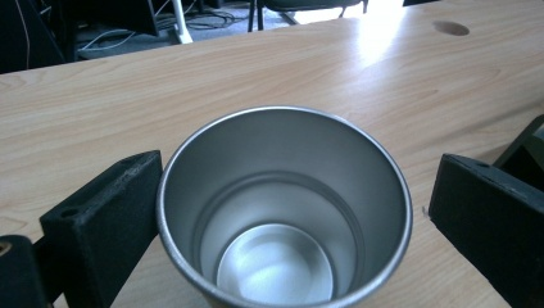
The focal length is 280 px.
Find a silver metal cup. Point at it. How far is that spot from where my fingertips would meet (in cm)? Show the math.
Where the fingertips would meet: at (295, 172), depth ≈ 11.4 cm
Silver metal cup: at (284, 207), depth ≈ 13.3 cm
Ahead = object depth − fingertip depth = 13.3 − 11.4 = 1.9 cm
Right of the fingertips ≈ -0.4 cm
Down from the fingertips ≈ 1.8 cm
Total distance = √(ahead² + right² + down²) = √(1.9² + (-0.4)² + 1.8²) = 2.6 cm
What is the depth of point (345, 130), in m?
0.10
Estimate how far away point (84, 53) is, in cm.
154.0
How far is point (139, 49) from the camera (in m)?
1.59
